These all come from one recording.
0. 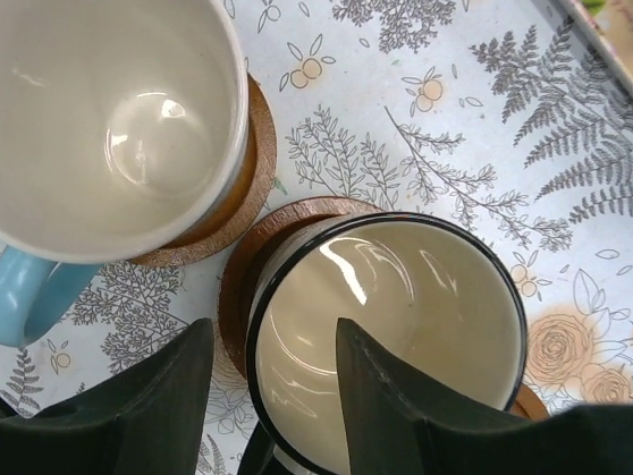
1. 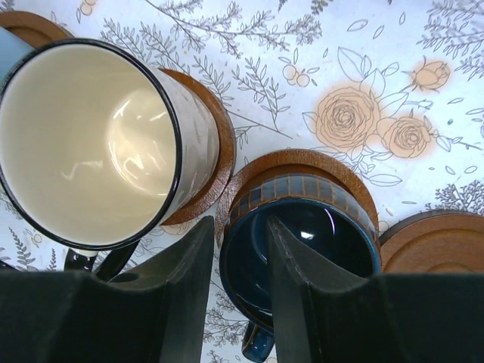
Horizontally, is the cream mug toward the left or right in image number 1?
left
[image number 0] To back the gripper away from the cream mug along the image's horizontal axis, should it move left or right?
left
